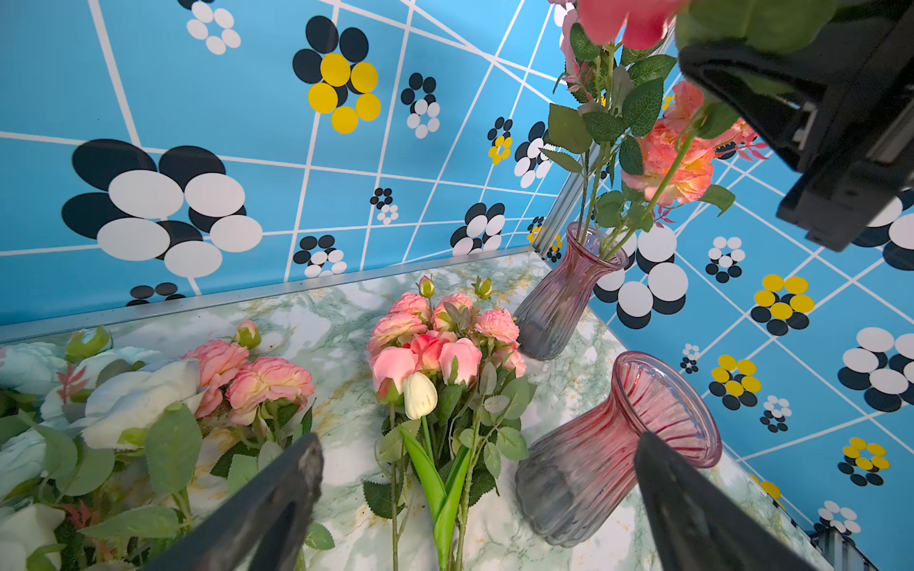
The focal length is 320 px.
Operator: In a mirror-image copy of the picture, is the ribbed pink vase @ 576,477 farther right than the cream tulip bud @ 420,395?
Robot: no
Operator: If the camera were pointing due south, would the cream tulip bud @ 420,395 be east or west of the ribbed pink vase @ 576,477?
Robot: east
